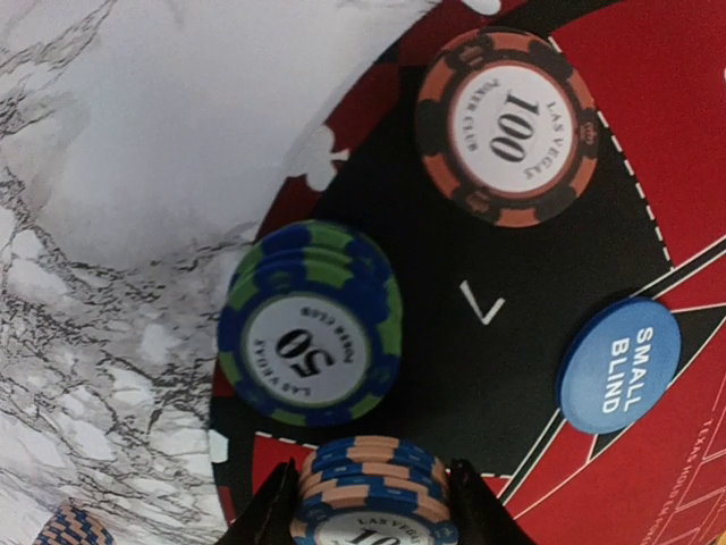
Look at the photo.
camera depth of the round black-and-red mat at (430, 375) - 10.3 cm
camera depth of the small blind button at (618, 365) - 9.9 cm
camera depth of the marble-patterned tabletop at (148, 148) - 8.7 cm
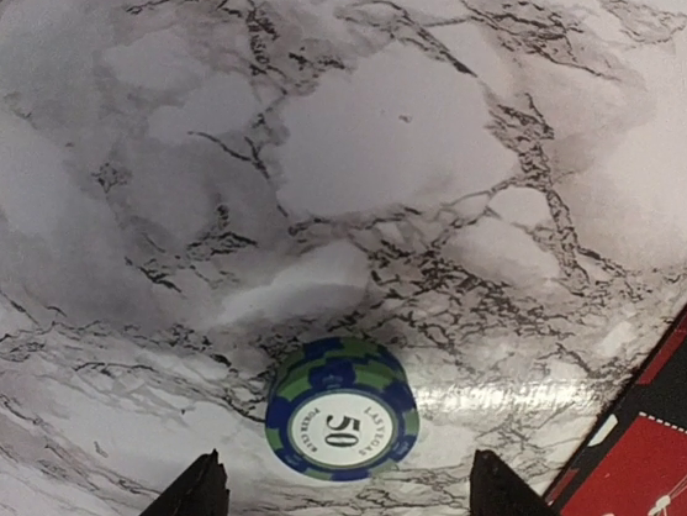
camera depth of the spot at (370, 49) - 8.6 cm
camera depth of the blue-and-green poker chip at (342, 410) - 9.8 cm
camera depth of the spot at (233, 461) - 12.5 cm
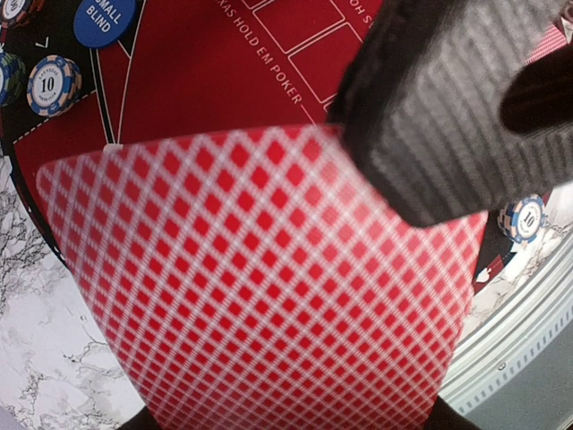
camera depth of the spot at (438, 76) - 2.2 cm
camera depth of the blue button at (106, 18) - 14.0 cm
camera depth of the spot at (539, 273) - 22.1 cm
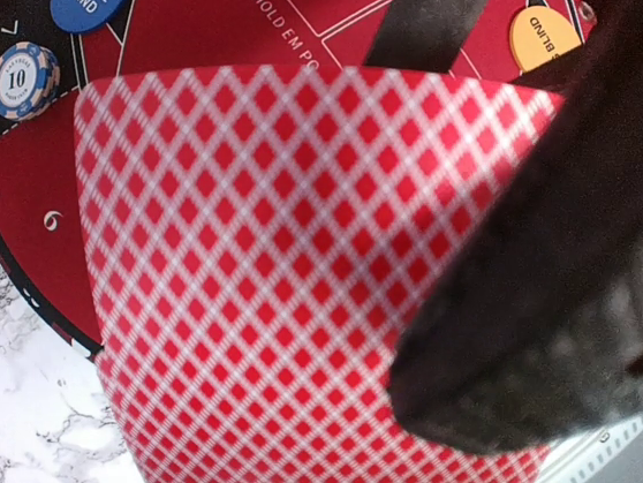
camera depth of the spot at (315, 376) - 4.3 cm
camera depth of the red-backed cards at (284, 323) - 4.1 cm
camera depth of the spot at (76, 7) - 15.2 cm
